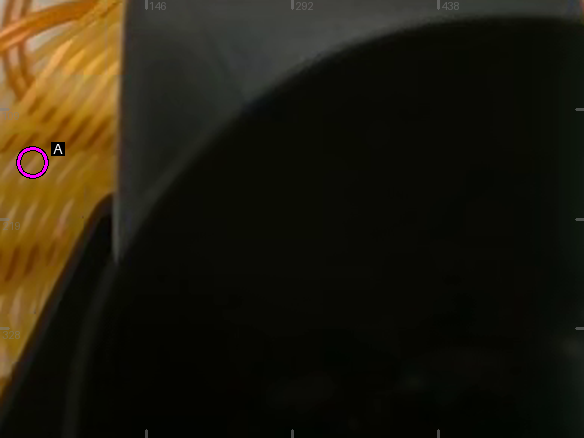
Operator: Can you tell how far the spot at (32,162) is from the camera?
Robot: 18.0 centimetres
